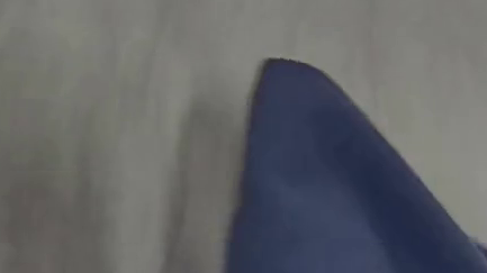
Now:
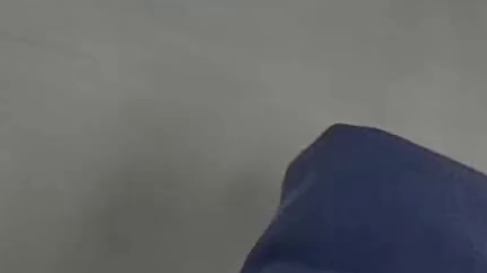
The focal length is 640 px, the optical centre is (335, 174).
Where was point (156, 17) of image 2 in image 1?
out of view
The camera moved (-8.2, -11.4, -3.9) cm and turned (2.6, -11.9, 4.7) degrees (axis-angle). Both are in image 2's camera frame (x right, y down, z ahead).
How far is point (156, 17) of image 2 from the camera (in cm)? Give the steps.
Same point in image 1: out of view, so can't triangulate
Estimated depth ~ 26.4 cm
